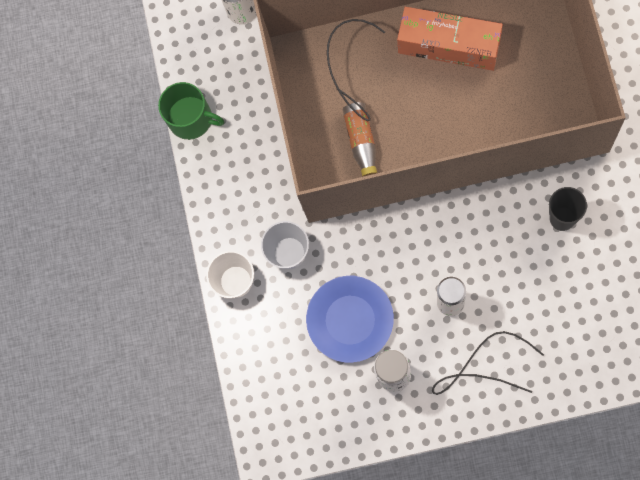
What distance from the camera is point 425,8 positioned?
8.516 feet

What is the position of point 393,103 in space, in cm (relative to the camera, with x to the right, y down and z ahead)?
(14.6, -27.1, 255.9)

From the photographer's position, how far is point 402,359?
2.31m

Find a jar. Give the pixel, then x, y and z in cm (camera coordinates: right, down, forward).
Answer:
(392, 370), at (13.0, 23.3, 230.5)

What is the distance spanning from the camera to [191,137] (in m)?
2.57

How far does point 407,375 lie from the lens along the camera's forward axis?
7.612ft

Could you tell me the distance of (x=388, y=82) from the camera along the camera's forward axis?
8.429 ft

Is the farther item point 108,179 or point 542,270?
point 108,179

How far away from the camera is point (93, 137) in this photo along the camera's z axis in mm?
3328

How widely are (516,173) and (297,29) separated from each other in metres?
0.53

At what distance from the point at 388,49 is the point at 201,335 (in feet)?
3.17

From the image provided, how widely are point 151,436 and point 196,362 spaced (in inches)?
8.25

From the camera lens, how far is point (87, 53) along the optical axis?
3380 mm

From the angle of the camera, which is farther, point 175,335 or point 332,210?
point 175,335

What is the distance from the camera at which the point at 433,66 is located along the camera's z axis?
2.57 metres

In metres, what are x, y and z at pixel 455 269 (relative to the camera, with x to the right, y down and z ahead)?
(0.260, 0.057, 2.480)

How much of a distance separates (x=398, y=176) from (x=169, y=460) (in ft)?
3.76

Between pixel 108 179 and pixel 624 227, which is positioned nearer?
pixel 624 227
